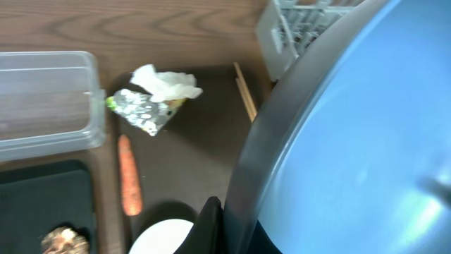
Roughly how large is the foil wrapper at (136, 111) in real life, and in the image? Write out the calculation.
True size: about 10.7 cm
Endpoints: (106, 103), (167, 119)
Size in the image = sqrt((167 - 106)^2 + (119 - 103)^2) = 63 px
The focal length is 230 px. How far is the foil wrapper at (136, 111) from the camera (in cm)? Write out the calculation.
Depth = focal length * true size / size in the image = 230 * 10.7 / 63 = 39.1 cm
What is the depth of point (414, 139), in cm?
14.4
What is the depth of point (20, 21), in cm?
43.0
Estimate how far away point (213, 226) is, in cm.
6.8
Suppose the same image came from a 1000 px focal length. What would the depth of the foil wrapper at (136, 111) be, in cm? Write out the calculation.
Depth = focal length * true size / size in the image = 1000 * 10.7 / 63 = 169.8 cm
